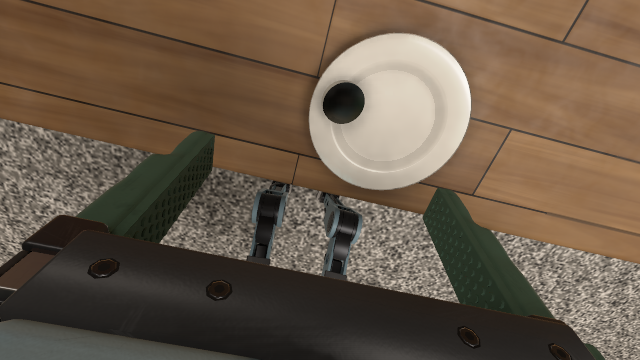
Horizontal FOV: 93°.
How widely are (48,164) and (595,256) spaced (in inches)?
103.44

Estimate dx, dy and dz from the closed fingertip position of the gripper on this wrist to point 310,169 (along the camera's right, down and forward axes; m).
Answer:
(-0.014, -0.012, 0.216)

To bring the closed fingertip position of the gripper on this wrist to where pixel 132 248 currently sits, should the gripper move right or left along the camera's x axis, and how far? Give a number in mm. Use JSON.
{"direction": "left", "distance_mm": 40}

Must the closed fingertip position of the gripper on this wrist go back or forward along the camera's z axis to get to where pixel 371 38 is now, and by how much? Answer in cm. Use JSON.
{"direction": "forward", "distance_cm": 13.2}

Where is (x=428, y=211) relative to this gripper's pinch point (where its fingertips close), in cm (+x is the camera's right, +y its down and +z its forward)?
(5.3, 1.7, 0.2)

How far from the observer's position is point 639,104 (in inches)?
12.61

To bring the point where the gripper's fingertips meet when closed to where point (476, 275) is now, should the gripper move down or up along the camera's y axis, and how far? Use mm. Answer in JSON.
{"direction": "down", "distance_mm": 35}

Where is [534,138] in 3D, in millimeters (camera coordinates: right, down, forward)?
(241, -47, 342)

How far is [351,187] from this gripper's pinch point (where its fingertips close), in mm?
230

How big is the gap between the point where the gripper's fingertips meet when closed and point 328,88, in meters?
0.17

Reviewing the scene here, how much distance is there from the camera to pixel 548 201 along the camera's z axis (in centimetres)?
38.2

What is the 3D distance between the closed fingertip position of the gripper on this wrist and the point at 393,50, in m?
0.20

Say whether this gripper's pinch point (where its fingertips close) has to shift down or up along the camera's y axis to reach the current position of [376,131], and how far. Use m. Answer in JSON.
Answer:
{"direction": "up", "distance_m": 0.053}

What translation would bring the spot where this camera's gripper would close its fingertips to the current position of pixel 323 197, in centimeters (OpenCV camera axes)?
(1.2, 7.4, 112.6)

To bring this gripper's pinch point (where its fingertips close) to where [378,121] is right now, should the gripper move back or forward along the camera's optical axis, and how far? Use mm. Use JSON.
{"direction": "forward", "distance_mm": 179}

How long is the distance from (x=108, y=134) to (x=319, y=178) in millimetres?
251

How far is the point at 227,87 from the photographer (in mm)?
323

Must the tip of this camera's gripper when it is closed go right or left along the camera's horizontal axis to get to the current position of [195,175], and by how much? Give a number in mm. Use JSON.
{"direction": "left", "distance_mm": 54}

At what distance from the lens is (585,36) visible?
0.29m

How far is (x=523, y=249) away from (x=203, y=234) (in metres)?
1.60
